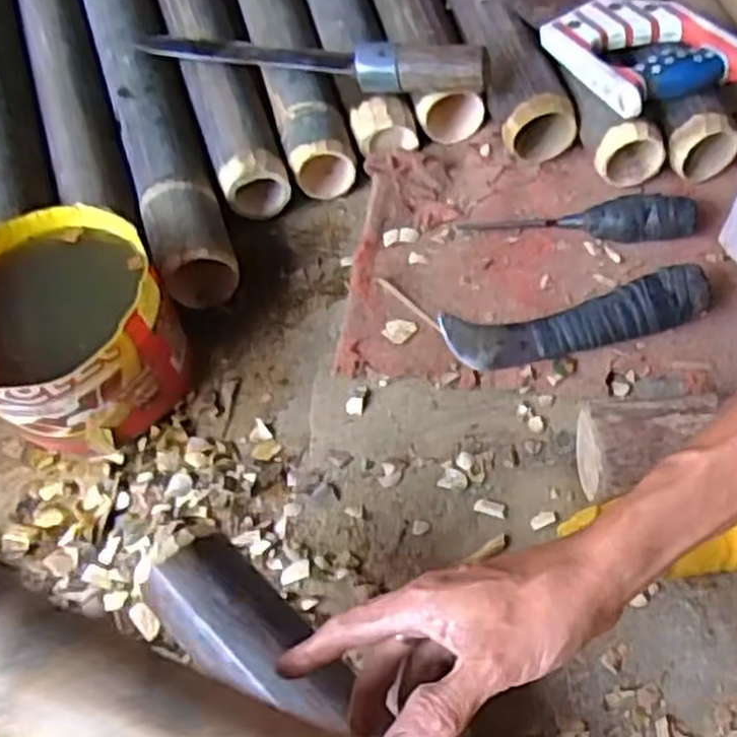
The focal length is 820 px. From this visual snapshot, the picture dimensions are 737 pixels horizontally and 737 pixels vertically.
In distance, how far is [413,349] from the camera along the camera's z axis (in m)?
0.645

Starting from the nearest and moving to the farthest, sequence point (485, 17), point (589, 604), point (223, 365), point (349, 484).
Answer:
point (589, 604), point (349, 484), point (223, 365), point (485, 17)

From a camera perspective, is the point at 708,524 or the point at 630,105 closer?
the point at 708,524

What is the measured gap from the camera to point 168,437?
636 mm

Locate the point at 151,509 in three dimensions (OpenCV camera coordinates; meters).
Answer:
(-0.146, 0.100, 0.594)

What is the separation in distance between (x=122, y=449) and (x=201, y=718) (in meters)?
0.336

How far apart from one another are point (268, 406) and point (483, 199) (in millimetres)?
255

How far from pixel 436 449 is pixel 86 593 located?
0.253 meters

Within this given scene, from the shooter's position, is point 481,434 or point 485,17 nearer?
point 481,434

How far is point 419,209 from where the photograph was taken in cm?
70.6

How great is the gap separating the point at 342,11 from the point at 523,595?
2.027 feet

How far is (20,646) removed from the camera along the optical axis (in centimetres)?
33.4

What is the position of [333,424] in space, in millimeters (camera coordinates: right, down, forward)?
(-23, 45, 631)

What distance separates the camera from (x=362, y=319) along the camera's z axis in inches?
25.94

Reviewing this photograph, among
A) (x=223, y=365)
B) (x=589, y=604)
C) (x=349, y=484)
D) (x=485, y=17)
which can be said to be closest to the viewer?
(x=589, y=604)

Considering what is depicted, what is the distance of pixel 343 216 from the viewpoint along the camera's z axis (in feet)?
2.408

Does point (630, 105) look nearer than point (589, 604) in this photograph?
No

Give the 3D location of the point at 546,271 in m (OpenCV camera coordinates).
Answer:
(0.147, -0.078, 0.657)

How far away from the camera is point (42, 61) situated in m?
0.796

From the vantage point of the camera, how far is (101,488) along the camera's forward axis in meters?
0.620

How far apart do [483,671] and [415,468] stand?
29.9 cm

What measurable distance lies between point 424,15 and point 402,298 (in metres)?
0.269

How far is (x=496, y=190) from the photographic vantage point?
709 millimetres
